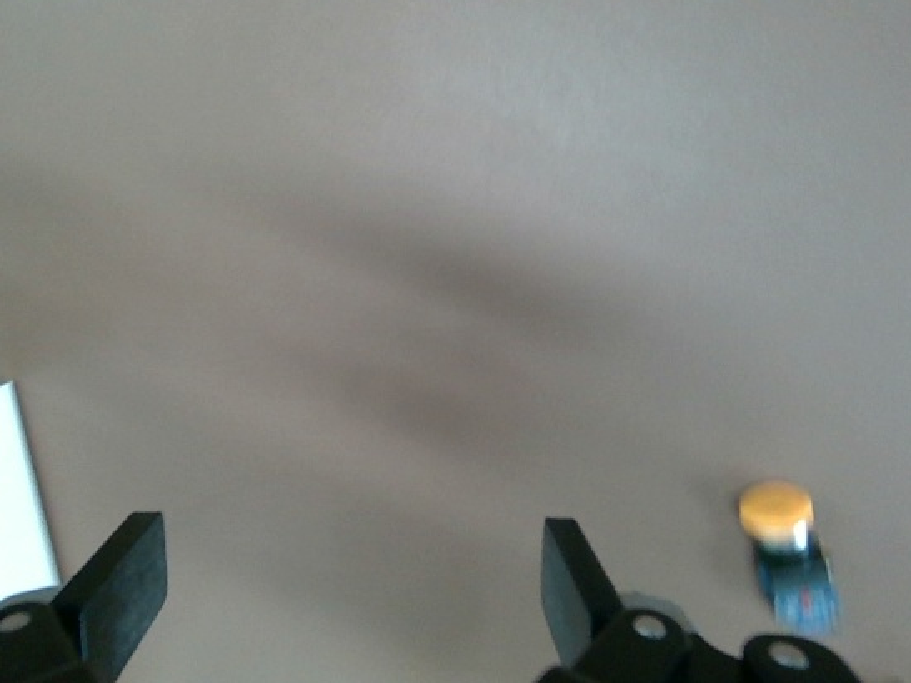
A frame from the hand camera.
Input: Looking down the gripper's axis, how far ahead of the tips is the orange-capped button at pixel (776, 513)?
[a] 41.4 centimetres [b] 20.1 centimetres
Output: b
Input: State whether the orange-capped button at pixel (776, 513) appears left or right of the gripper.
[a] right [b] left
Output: a
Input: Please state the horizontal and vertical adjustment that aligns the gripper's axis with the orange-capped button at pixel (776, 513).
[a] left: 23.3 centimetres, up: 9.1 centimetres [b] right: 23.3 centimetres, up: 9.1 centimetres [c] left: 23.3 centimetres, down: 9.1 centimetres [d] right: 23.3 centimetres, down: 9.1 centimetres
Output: d
